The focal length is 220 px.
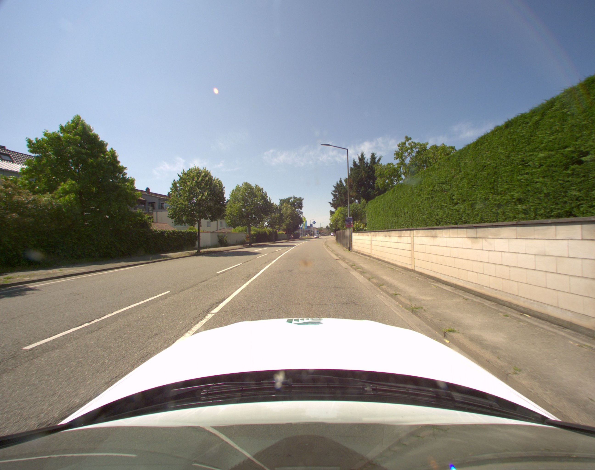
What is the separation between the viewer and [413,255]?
25.4 feet

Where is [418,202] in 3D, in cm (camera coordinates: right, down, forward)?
(455, -121, 868)

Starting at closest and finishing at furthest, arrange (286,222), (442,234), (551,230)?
(551,230) → (442,234) → (286,222)

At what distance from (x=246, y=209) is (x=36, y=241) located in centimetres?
1843

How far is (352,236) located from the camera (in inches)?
715

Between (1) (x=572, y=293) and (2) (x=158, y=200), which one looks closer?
(1) (x=572, y=293)

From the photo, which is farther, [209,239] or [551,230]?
[209,239]

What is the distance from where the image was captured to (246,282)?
285 inches

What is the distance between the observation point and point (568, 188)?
146 inches

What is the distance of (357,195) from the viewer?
35.6 meters

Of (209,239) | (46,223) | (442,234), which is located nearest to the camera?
(442,234)

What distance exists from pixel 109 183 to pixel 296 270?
15024mm

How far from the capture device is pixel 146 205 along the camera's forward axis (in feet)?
139

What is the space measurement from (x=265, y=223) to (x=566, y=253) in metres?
40.1

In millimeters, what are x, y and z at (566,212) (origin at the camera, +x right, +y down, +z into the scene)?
(4499, -354, 3785)

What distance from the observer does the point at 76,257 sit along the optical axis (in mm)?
13341

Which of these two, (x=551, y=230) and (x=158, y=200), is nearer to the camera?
(x=551, y=230)

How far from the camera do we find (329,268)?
393 inches

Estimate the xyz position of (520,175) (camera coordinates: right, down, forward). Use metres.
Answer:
(4.44, -1.17, 4.51)

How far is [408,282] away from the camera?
6.45 meters

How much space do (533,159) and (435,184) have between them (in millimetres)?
3212

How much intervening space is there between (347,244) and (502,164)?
1606 cm

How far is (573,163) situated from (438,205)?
3652mm
